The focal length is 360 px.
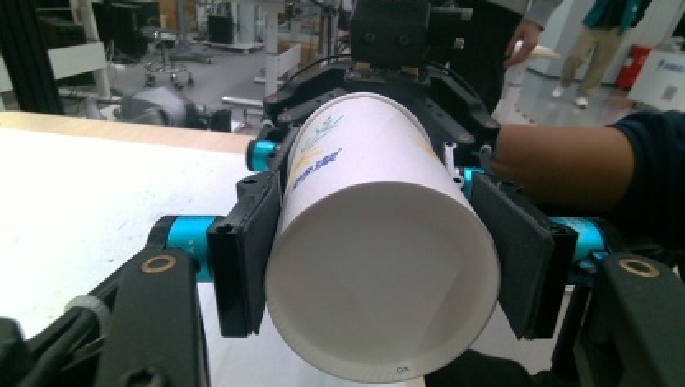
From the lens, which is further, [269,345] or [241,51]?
[241,51]

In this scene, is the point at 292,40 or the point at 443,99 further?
the point at 292,40

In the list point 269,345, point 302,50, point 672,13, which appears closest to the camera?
point 269,345

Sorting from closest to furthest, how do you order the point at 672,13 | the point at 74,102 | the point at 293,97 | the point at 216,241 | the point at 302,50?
1. the point at 216,241
2. the point at 293,97
3. the point at 74,102
4. the point at 302,50
5. the point at 672,13

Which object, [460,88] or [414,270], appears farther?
[460,88]

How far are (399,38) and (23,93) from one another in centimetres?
134.5

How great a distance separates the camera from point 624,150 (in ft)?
0.93

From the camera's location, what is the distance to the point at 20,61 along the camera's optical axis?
1.03 meters

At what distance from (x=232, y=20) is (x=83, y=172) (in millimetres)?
4695

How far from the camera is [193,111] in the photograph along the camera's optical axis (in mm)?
1848

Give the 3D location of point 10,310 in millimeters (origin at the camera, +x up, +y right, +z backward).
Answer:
(-76, -215, -230)

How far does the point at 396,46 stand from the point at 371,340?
157mm

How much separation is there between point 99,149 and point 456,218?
0.50 metres

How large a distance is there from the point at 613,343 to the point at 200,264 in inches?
3.17

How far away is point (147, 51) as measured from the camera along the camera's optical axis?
11.776 feet

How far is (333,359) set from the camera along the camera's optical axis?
3.16 inches

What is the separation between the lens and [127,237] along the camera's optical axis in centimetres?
30.4

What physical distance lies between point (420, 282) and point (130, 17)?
13.812 feet

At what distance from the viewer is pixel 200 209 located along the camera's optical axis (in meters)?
0.35

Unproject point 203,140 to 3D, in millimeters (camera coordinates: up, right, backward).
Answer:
(78, -206, -529)

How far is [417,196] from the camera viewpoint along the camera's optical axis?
7.2 centimetres

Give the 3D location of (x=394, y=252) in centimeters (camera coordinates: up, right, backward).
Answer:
(-1.2, 1.1, -7.5)

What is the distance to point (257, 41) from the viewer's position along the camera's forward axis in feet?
16.03
